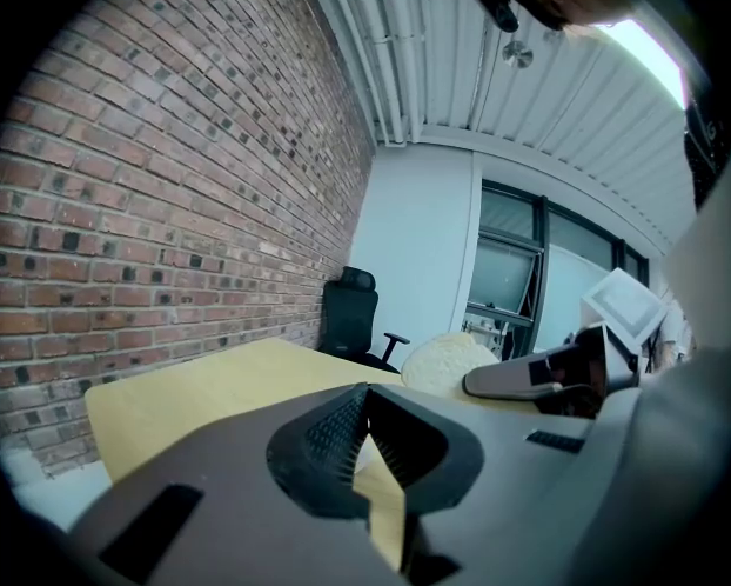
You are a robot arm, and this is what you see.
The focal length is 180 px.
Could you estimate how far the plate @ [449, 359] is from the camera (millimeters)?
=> The camera is 166 mm from the plate @ [449, 359].
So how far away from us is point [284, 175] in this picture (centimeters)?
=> That's 72.3 cm.
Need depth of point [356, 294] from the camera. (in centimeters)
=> 149.4 cm or so.
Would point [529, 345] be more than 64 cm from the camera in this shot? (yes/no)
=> Yes
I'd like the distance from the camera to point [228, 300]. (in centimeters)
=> Around 60.5 cm.
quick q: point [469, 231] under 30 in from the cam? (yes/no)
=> No
